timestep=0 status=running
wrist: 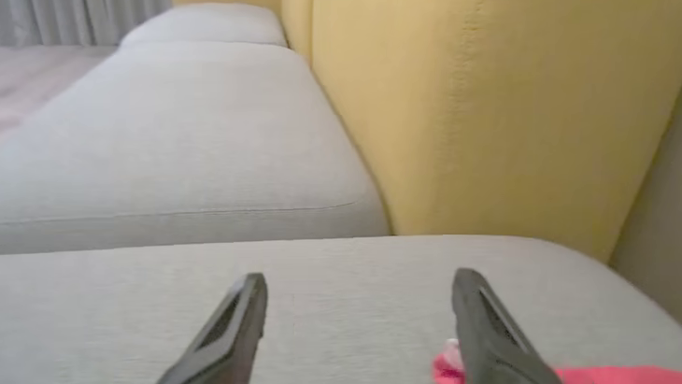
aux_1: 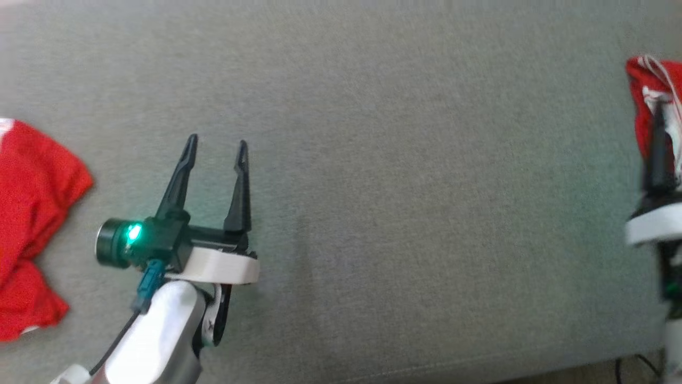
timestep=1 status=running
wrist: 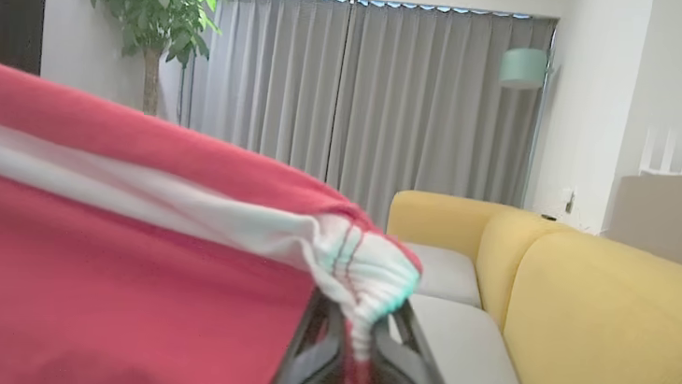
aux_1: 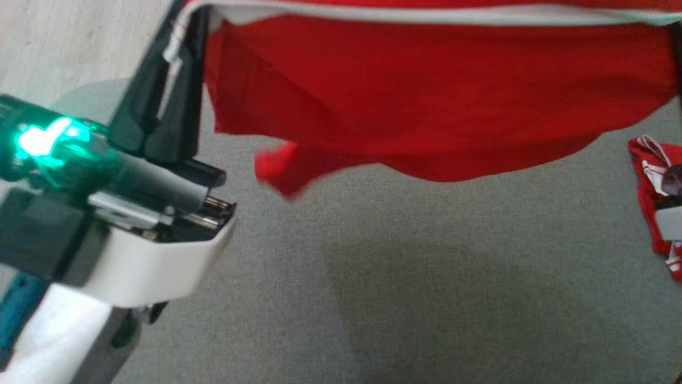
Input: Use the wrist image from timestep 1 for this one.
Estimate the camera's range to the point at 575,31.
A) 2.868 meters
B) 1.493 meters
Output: A
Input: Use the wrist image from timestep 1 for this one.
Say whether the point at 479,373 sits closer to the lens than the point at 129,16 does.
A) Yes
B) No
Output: A
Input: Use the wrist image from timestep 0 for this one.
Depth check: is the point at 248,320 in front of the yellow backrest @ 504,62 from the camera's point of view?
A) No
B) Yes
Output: B
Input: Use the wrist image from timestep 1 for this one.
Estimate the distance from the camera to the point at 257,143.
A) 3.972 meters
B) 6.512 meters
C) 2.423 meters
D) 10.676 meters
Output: A
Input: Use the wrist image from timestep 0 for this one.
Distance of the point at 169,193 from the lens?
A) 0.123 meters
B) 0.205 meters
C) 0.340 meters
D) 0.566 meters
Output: D
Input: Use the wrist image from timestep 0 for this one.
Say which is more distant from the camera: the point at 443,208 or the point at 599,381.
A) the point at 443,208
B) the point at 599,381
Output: A
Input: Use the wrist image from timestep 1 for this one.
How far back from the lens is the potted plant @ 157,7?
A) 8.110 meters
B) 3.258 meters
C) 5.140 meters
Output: B
